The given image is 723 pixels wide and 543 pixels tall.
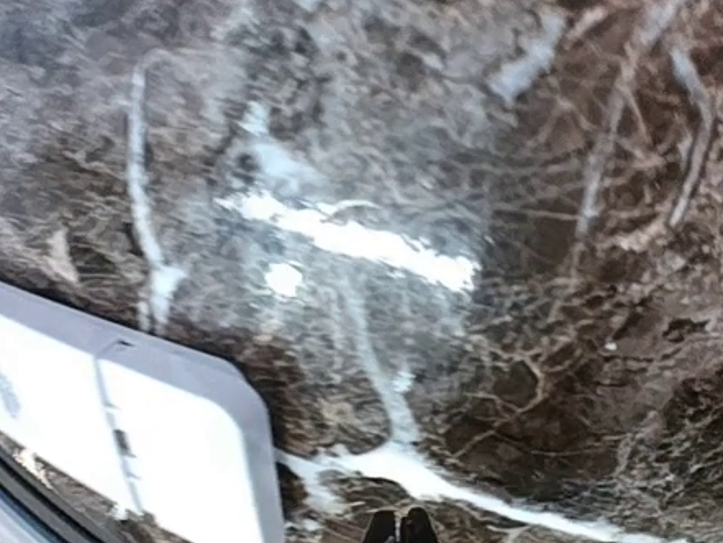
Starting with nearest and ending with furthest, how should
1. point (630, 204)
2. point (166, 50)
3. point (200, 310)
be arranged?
point (630, 204) → point (166, 50) → point (200, 310)

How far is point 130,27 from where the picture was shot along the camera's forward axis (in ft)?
0.34

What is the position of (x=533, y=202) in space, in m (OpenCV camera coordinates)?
(0.026, -0.010, 0.082)

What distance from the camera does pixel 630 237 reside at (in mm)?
78

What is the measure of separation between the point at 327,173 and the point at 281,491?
0.272ft

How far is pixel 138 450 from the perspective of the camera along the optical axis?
0.406ft

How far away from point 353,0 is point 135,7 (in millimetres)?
50

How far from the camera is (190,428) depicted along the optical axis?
0.11m

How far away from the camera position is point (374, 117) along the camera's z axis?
0.289 ft

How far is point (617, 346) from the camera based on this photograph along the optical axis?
0.279 feet

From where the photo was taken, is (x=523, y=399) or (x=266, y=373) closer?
(x=523, y=399)

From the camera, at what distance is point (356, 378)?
0.359ft

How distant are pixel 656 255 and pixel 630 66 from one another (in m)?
0.03

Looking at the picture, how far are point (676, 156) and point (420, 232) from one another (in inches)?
1.68

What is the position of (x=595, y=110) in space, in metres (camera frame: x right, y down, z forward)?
(0.034, -0.023, 0.074)

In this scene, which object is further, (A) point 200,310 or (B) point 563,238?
(A) point 200,310

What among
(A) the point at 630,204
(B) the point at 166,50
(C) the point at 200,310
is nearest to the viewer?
(A) the point at 630,204

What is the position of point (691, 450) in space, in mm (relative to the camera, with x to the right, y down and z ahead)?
(59, 33, 85)

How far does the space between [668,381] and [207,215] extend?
9.2cm

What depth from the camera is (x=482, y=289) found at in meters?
0.09

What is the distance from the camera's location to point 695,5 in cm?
6.2

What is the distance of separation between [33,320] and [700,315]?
0.15 meters
